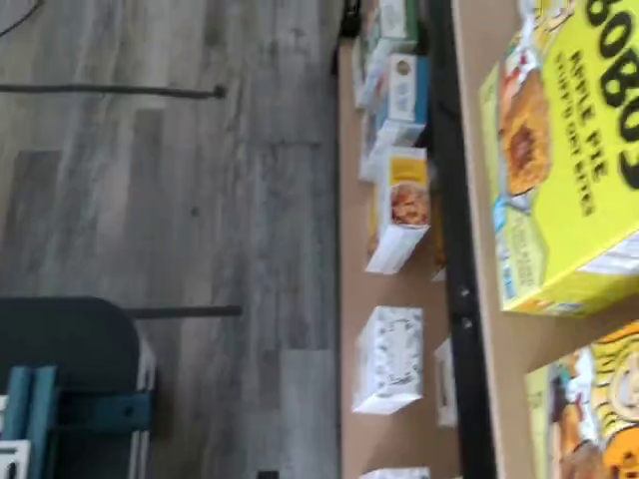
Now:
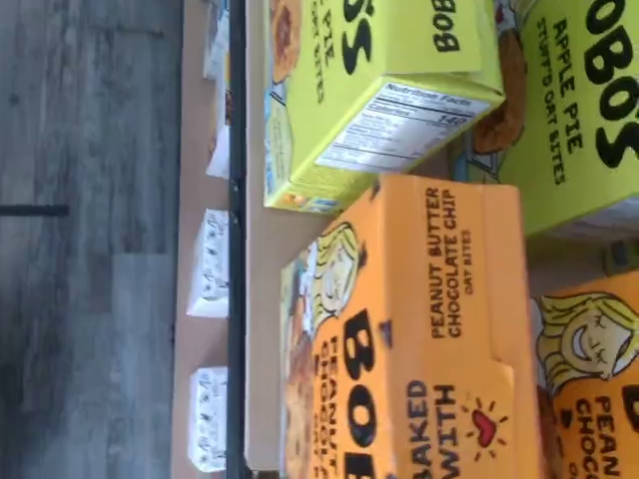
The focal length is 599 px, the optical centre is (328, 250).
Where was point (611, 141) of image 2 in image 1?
out of view
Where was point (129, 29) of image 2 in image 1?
[290, 144]
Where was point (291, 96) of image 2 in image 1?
[539, 207]
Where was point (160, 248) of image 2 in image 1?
[322, 345]
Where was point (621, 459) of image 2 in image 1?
out of view
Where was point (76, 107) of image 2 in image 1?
[246, 216]
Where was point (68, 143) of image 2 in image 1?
[240, 249]
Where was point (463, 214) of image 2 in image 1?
out of view
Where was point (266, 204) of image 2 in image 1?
[503, 308]
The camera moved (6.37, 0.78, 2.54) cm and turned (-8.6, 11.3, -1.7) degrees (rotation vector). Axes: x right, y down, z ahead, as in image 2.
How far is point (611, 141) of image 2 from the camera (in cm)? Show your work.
In image 1: out of view, so can't triangulate
Estimated depth ≈ 25.2 cm
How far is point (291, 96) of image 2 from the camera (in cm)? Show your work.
In image 1: (539, 207)
Lens distortion: small
Without the rotation = (539, 207) rotated by (8.6, -11.3, 1.7) degrees = (419, 123)
Shift in x = 419 − 291 = 128 px
Pixels from centre = 419 − 328 = 91 px
Depth = (focal length × move right − pixels from centre × move ahead) / shift = (599 × 6.37 − 91 × 2.54) / 128 = (3815.63 − 231.14) / 128 = 3584.49 / 128 = 28.0 cm
